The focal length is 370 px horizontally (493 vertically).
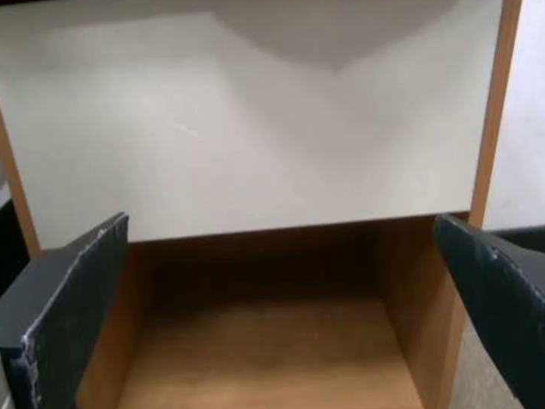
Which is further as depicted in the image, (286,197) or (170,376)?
(170,376)

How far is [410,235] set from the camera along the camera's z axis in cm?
44.0

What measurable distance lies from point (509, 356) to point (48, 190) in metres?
0.294

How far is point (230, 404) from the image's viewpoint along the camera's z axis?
43.4 cm

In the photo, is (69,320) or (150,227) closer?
(69,320)

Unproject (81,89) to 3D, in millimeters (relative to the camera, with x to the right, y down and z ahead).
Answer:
(-133, -60, 247)

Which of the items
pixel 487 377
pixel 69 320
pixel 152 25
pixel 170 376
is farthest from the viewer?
pixel 487 377

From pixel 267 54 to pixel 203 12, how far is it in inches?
1.82

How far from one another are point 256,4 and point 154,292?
434 millimetres

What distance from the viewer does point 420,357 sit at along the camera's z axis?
421 millimetres

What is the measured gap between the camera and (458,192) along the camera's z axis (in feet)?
0.963

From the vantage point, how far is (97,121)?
0.837 ft

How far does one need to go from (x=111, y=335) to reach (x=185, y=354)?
10.2 centimetres

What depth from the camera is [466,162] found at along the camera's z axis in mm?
285

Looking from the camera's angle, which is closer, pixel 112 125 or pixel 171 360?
pixel 112 125

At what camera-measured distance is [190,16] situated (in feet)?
0.771

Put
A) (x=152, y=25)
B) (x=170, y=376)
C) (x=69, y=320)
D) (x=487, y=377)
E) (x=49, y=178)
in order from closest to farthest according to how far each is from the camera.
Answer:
(x=69, y=320), (x=152, y=25), (x=49, y=178), (x=170, y=376), (x=487, y=377)

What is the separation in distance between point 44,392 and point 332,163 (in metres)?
0.231

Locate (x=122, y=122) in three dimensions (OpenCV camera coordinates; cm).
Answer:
(-10.7, -4.4, 25.7)

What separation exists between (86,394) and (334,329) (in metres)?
0.316

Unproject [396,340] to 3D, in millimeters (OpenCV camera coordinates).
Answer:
(163, 135, 493)

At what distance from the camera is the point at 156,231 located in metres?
0.289

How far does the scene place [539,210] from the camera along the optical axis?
689 mm
